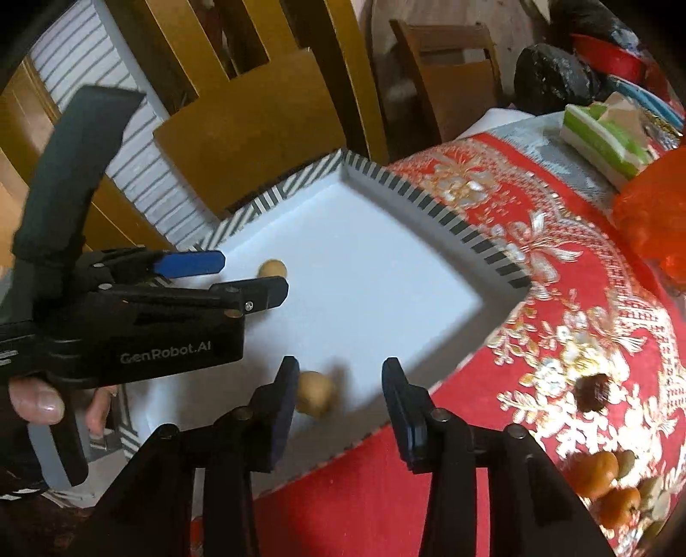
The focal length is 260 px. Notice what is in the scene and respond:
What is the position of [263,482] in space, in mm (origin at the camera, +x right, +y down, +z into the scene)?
(-52, 130, 144)

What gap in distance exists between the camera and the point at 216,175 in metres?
0.501

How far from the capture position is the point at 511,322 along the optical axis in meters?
0.158

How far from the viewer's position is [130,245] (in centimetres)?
50.4

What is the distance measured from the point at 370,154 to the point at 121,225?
721 millimetres

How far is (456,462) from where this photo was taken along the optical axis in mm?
49

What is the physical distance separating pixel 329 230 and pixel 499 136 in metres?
0.293

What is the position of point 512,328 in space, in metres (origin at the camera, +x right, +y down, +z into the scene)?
(0.124, 0.024, 0.156)

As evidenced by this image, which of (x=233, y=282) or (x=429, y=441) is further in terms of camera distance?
(x=233, y=282)

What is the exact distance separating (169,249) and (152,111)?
0.379m

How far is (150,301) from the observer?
0.078 metres

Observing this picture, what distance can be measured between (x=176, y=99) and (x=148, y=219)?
0.348m

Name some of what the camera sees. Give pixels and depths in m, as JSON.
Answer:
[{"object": "red patterned cloth", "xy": [558, 300], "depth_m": 0.153}]

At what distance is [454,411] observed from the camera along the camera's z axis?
0.143 metres

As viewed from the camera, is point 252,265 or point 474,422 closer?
point 474,422

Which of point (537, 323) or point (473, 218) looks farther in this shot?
point (473, 218)

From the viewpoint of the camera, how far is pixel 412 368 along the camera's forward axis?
16.2 cm

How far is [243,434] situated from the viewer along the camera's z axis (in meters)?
0.069
